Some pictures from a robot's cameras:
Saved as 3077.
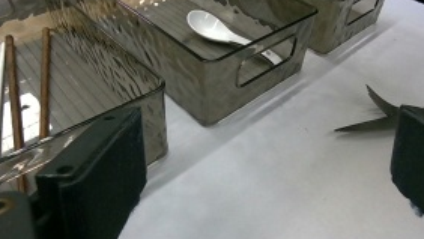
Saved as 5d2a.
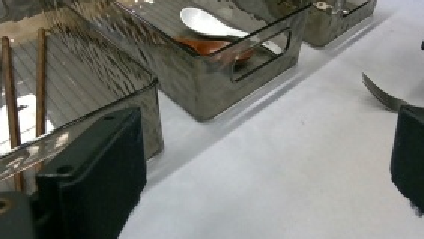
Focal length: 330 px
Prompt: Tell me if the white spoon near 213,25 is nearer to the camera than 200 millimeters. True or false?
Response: False.

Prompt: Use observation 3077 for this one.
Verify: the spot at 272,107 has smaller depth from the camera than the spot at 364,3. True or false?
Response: True.

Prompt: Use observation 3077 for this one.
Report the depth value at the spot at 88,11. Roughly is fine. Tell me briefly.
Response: 400 millimeters, roughly.

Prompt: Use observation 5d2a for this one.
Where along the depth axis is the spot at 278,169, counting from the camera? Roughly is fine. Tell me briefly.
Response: Its depth is about 273 millimeters.

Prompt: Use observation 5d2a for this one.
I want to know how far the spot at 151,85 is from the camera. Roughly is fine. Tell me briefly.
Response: Around 232 millimeters.

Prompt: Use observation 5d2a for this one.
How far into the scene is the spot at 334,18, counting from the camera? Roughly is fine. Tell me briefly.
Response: 372 millimeters from the camera.

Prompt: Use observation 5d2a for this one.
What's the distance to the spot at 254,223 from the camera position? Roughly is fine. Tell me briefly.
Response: Looks like 241 millimeters.

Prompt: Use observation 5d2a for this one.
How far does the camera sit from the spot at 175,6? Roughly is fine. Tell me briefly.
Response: Depth: 464 millimeters.

